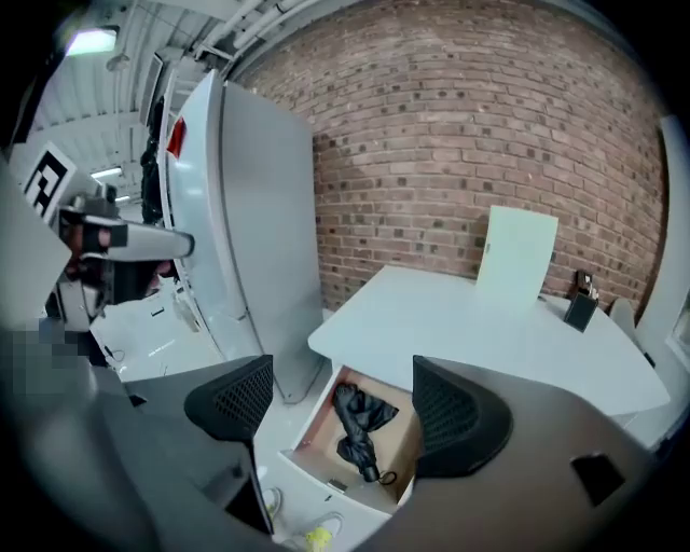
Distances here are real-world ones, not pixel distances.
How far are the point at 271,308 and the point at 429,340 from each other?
23.10 inches

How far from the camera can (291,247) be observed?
2.327 feet

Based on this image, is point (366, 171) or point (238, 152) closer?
point (238, 152)

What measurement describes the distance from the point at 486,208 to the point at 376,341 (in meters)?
0.670

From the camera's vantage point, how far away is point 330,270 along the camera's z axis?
986 millimetres

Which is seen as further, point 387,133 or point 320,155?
point 320,155

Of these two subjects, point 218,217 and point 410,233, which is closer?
point 218,217

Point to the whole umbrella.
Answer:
(362, 427)

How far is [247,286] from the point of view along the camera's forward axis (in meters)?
0.524

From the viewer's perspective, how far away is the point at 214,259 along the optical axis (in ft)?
1.417

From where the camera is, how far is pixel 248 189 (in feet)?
1.506

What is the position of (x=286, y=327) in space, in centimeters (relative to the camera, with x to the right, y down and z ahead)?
(-27.2, 25.3, 74.6)

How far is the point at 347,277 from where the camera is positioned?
0.945 m

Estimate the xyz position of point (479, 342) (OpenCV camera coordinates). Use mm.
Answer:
(329, 162, 309)

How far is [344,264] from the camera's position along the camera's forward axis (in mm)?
926

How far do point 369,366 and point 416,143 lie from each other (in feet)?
2.656

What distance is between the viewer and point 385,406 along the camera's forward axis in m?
0.340

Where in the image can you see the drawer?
(323, 481)

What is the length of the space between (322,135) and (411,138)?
0.454 metres
